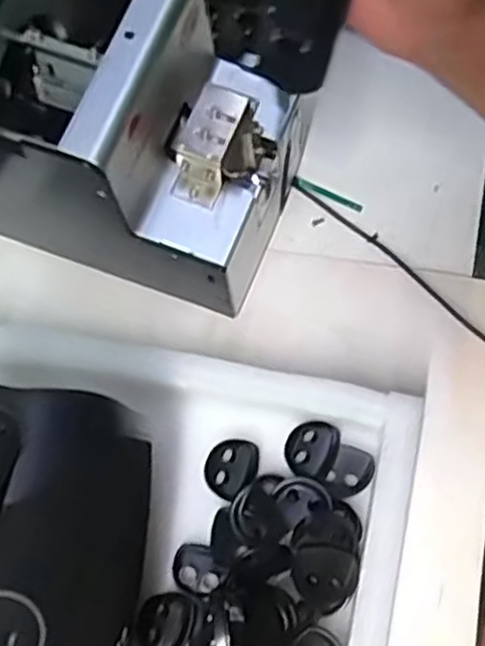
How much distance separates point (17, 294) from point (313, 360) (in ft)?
0.648

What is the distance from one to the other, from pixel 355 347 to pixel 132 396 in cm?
14.5

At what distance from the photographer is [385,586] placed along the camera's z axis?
0.350 meters

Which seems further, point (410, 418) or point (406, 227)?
point (406, 227)

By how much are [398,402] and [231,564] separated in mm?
130

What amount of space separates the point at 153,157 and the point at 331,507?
0.218 meters

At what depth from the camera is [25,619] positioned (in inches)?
10.76

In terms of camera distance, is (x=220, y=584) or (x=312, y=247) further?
(x=312, y=247)

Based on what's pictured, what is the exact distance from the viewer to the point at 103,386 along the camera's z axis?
1.360 feet

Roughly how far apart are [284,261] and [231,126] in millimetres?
108

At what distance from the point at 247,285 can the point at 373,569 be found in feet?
0.626

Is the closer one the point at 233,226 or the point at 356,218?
the point at 233,226

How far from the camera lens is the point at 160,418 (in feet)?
1.384

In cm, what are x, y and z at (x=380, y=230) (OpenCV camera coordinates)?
(9.5, -6.2, 47.3)

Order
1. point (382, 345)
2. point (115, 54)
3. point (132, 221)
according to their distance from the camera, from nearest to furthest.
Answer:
point (115, 54) → point (132, 221) → point (382, 345)

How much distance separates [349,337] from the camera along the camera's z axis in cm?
44.9

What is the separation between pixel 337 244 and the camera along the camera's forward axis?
0.468m

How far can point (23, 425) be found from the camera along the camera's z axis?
306mm

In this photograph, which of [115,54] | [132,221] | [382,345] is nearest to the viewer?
[115,54]

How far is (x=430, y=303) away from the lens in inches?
17.39

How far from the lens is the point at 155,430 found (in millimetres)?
420

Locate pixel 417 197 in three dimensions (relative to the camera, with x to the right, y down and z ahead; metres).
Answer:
(0.121, -0.085, 0.478)

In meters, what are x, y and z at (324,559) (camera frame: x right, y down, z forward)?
(0.044, 0.128, 0.359)
